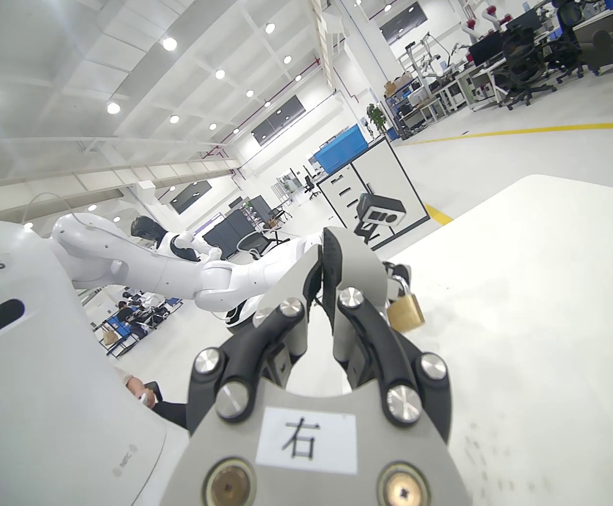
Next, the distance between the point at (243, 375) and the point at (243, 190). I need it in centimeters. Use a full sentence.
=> A straight line from the point at (243, 375) to the point at (243, 190) would be 725.0 cm long.
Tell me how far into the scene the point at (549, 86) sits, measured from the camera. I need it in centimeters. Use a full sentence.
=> The camera is separated from the point at (549, 86) by 280.7 cm.
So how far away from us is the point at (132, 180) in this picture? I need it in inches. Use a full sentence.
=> In camera coordinates, the point at (132, 180) has a depth of 215.7 in.
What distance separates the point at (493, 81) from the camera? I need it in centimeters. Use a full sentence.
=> The point at (493, 81) is at a depth of 342.4 cm.
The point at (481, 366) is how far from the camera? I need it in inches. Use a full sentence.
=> Measured from the camera, the point at (481, 366) is 11.8 in away.
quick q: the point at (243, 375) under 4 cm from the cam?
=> nope
